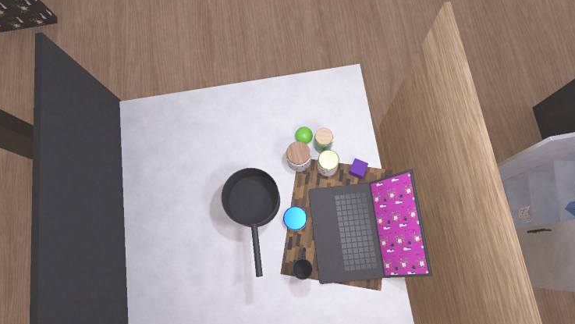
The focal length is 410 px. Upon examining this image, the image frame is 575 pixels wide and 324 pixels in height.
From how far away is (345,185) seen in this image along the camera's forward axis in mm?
1517

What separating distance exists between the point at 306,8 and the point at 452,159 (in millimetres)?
1720

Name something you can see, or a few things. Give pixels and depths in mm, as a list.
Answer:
- can (295, 218): 1474 mm
- jar (323, 140): 1445 mm
- pot (251, 203): 1527 mm

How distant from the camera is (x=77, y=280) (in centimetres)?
117.4

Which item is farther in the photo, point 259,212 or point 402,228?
point 259,212

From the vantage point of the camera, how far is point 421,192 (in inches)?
74.39

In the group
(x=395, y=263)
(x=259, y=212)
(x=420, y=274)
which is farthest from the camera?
(x=259, y=212)

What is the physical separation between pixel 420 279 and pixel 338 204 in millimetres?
935

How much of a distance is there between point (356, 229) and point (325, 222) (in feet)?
0.36

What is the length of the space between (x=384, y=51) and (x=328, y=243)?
5.350ft

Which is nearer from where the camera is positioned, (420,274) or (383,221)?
(420,274)

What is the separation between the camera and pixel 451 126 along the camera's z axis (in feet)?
4.68

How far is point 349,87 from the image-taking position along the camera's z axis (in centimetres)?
161.7

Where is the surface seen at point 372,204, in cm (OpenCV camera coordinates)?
(30.5, 15.1, 149.5)

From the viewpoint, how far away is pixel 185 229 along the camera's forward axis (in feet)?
4.99

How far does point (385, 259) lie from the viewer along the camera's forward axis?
1430 millimetres

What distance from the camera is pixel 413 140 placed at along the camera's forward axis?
6.209 feet

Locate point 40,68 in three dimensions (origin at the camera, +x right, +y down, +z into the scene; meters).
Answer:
(-0.689, -0.261, 1.138)
